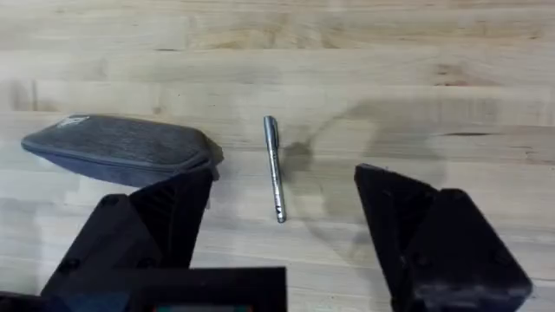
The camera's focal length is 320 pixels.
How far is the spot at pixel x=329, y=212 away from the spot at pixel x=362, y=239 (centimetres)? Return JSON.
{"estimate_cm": 5.5}
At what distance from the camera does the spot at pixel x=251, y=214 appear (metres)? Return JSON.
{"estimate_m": 0.433}
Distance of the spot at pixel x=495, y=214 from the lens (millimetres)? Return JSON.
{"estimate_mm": 383}
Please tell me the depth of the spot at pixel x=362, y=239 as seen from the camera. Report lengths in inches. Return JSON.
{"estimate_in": 16.2}
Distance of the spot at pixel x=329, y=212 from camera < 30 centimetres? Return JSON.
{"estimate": false}
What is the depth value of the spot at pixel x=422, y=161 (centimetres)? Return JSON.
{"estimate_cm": 39.3}
